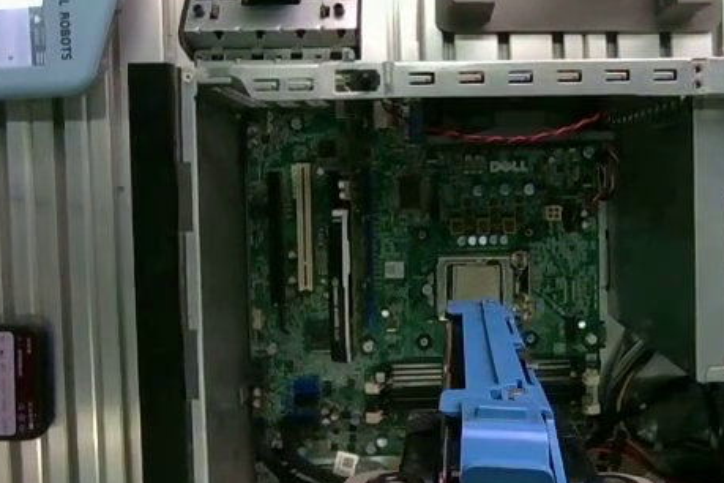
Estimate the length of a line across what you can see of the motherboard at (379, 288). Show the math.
Real size ~ 24.3 cm
Edge pixels: (249, 292), (599, 282)
Apparent size = sqrt((599 - 249)**2 + (292 - 282)**2) = 350 px
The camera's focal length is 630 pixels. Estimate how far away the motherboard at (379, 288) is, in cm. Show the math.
Distance from the camera = focal length * real size / apparent size = 630 * 24.3 / 350 = 43.7 cm
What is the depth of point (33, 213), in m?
0.438
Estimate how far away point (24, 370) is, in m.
0.425
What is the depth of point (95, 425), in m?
0.443
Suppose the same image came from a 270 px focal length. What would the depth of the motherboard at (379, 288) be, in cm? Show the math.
Distance from the camera = focal length * real size / apparent size = 270 * 24.3 / 350 = 18.7 cm
